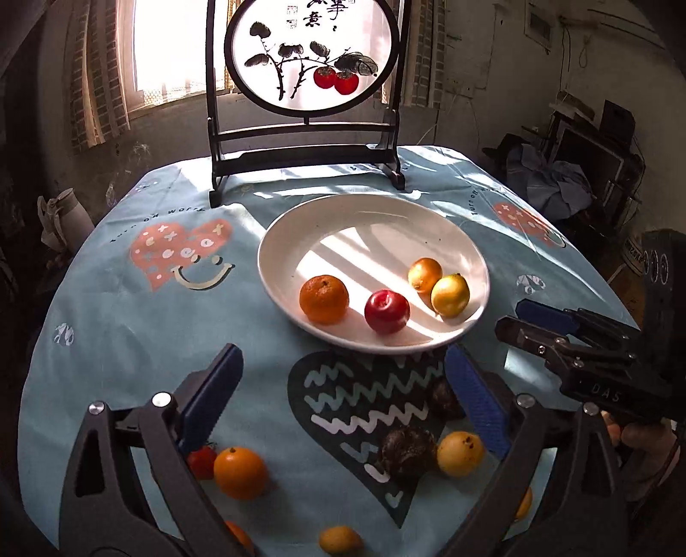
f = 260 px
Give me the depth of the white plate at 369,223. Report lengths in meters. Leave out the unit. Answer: 0.365
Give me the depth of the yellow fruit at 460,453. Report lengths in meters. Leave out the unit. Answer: 0.133
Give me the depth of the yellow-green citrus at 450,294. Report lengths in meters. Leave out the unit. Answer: 0.232
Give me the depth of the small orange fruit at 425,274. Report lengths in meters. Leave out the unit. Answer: 0.257
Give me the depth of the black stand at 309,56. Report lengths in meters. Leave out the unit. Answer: 0.337
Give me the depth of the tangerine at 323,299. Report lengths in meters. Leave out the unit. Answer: 0.220
